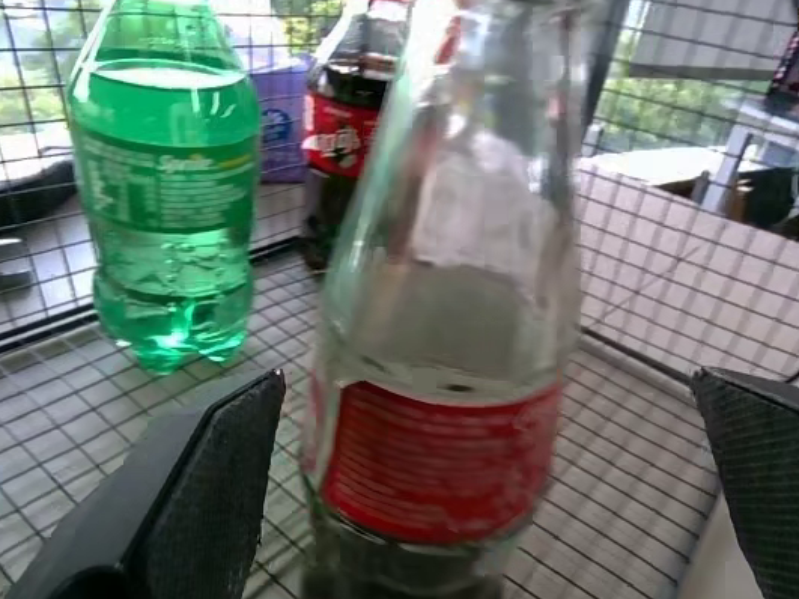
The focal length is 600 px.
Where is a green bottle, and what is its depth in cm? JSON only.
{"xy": [163, 179], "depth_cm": 19.5}
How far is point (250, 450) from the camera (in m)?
0.09
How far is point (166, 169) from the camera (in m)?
0.19
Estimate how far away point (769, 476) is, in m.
0.08
